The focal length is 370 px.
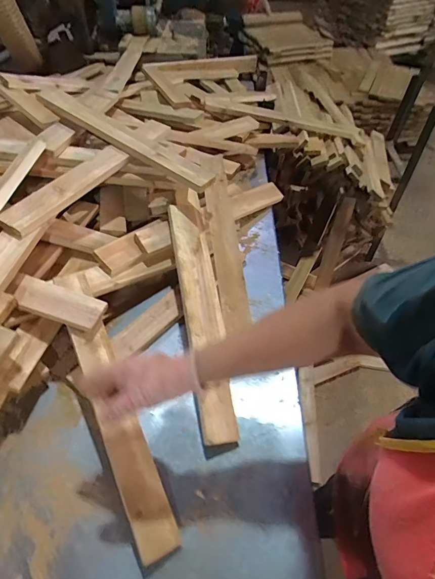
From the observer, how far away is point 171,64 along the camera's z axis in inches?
67.51

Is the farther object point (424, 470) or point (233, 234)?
point (233, 234)

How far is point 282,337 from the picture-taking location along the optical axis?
1.447ft

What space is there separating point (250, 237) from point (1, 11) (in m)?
1.564

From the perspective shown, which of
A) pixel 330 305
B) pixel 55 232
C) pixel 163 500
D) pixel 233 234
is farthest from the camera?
pixel 233 234

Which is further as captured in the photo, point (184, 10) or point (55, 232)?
point (184, 10)

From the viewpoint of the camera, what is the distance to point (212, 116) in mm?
1385

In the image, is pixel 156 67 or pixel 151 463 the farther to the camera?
pixel 156 67

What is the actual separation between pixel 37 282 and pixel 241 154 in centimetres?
83.3

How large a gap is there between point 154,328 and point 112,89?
929 millimetres

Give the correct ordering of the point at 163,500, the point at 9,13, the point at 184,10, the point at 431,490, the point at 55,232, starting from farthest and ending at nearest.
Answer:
the point at 184,10 → the point at 9,13 → the point at 55,232 → the point at 163,500 → the point at 431,490

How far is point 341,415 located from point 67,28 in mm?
2304

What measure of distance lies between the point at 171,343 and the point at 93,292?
193 millimetres

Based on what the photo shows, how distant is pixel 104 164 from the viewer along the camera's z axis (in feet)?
2.955

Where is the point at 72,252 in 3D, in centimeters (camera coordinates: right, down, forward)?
(-33.3, -8.4, 83.5)

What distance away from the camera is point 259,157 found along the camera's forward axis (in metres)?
1.297

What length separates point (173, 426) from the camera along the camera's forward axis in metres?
0.661

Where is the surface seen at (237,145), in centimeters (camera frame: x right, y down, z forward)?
(6.7, -48.5, 122.5)

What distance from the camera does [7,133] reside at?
43.82 inches

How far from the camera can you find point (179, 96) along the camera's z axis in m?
1.387

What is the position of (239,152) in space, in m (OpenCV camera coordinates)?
(0.075, -0.465, 1.239)

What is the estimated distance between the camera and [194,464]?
0.623 metres

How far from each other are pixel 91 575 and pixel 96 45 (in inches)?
90.28
